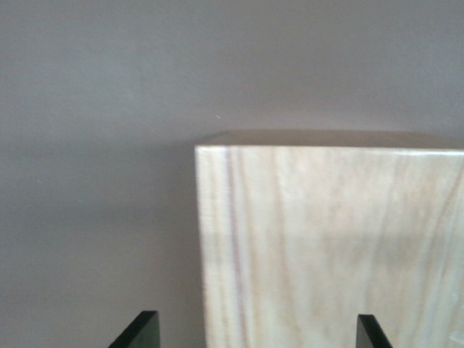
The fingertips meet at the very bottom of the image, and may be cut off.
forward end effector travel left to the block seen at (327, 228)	137 mm
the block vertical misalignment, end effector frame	up 31 mm
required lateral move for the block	right
